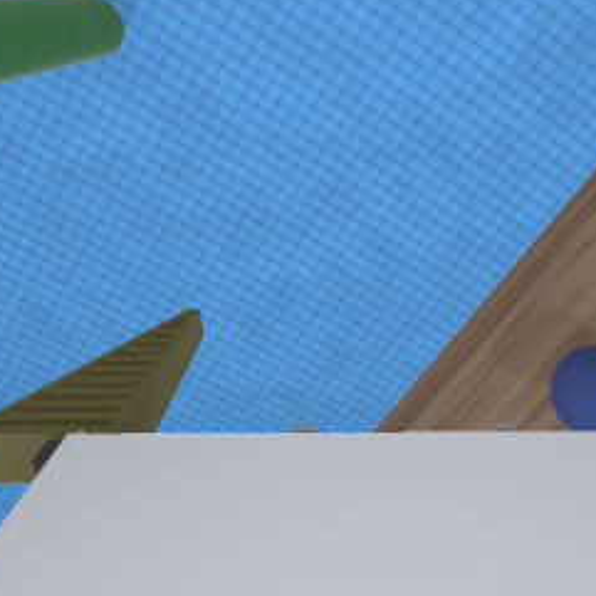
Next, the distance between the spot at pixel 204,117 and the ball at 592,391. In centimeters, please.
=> Approximately 79.7 centimeters
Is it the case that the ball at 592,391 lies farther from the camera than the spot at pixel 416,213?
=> No
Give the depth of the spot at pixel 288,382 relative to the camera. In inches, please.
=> Approximately 44.8 inches
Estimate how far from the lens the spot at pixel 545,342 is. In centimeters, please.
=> Approximately 24.4 centimeters
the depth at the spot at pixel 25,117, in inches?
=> Approximately 37.6 inches
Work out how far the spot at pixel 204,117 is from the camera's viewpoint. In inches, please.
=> Approximately 35.3 inches
